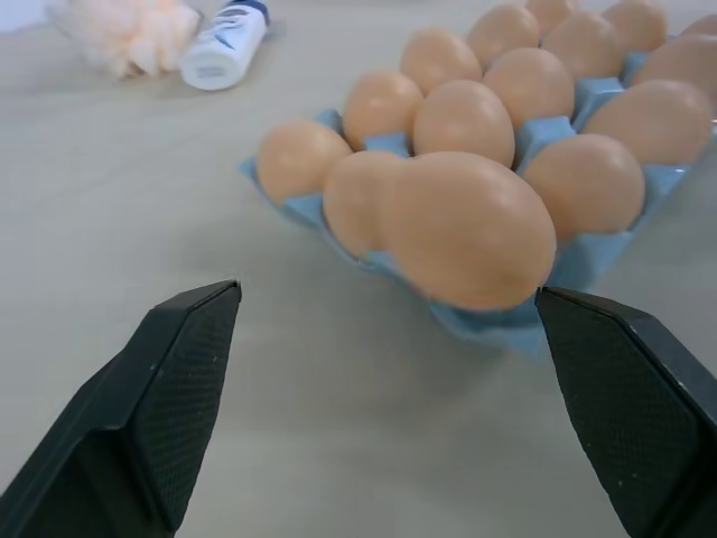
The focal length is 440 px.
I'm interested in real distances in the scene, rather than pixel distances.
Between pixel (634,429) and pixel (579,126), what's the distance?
15.7 centimetres.

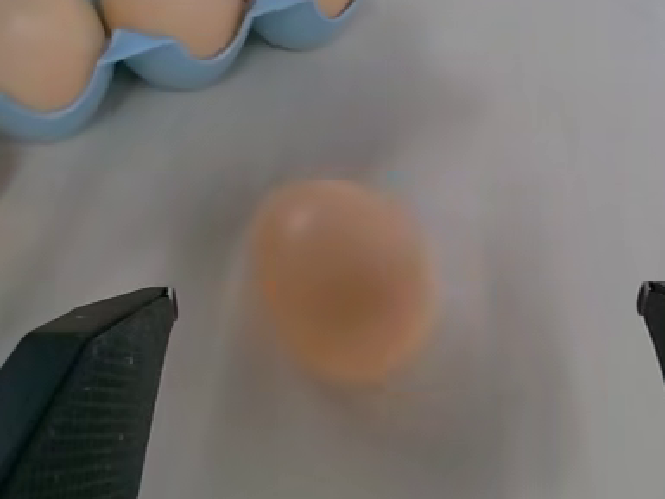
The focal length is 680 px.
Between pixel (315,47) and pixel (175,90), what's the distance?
5.0 centimetres.

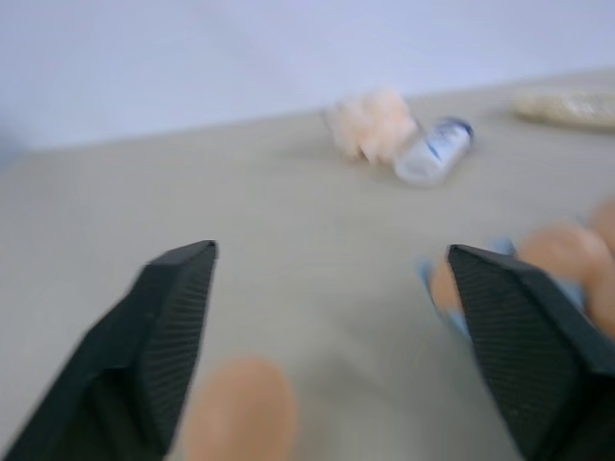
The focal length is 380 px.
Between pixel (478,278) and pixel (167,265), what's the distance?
6.8 centimetres.

